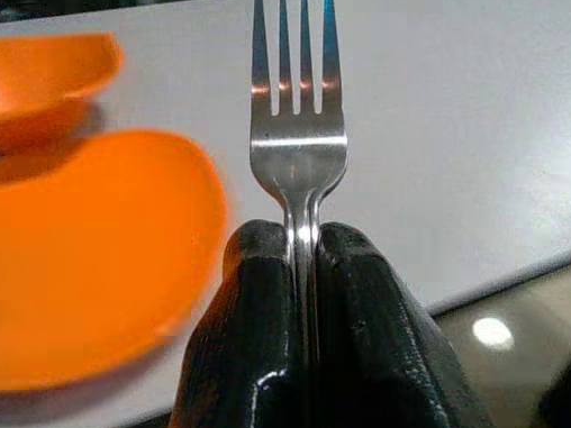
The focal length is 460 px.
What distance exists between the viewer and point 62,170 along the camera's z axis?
1.012ft

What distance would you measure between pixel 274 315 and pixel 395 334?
0.016 meters

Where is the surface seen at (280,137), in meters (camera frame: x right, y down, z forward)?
(-0.001, -0.020, 0.118)

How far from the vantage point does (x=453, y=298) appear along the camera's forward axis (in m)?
0.241

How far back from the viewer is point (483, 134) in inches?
14.39

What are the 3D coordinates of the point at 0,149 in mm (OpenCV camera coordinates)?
(-209, -47, 324)

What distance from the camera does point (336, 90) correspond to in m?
0.128

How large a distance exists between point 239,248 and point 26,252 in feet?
0.718

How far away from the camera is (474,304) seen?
247mm

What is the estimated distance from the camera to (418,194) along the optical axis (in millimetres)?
302

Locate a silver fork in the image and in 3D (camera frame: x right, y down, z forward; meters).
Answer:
(298, 156), at (0.003, -0.014, 0.116)

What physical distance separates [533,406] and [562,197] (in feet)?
2.486

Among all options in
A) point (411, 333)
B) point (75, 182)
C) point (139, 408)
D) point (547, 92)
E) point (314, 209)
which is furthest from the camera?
point (547, 92)

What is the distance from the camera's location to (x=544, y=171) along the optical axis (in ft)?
1.073

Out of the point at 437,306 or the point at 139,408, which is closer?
the point at 139,408

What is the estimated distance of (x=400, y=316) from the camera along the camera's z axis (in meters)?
0.064

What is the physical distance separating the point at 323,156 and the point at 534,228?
21.5cm

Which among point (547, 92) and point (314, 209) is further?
point (547, 92)
